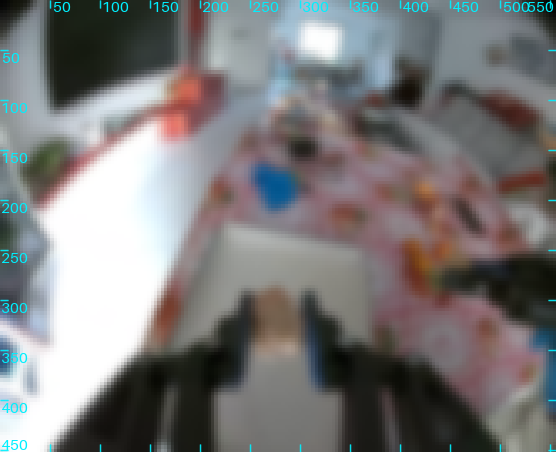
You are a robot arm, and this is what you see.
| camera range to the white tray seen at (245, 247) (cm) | 33 |
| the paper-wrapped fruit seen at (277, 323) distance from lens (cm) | 10 |
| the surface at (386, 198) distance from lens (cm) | 47 |
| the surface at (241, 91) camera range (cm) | 388 |
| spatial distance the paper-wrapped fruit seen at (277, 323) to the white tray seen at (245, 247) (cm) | 24 |
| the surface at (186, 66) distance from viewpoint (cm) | 232 |
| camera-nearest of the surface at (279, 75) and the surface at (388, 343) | surface at (388, 343) |
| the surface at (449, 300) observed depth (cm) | 28 |
